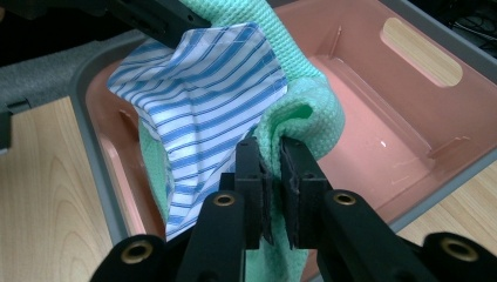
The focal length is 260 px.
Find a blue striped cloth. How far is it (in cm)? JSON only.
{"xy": [201, 88], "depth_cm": 12.0}
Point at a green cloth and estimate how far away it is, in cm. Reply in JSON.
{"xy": [304, 118], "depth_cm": 9.5}
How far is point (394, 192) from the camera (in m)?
0.22
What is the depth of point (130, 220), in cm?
13.4
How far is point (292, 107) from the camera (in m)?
0.09
